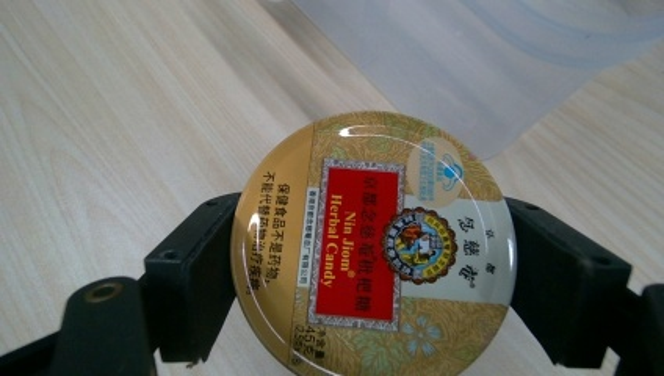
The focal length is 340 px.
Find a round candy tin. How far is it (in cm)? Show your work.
Location: (375, 253)
Edges: (232, 242), (514, 242)
Apparent size = 514 - 232 = 282 px
Real size ≈ 5.8 cm
Depth = focal length * real size / apparent size = 340 * 5.8 / 282 = 7.0 cm
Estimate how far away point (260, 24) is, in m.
0.222
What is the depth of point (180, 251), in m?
0.065
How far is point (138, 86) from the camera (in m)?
0.205
